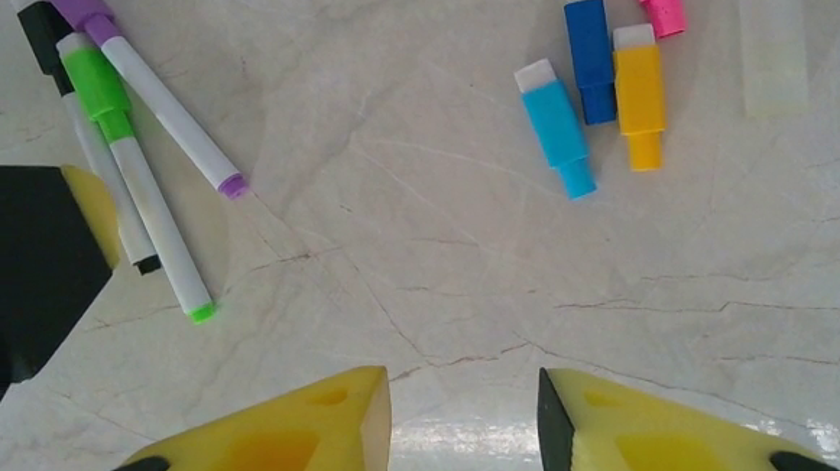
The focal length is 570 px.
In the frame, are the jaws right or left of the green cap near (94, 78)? right
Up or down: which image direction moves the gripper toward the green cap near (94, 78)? up
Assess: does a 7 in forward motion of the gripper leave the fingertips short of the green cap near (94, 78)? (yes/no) No
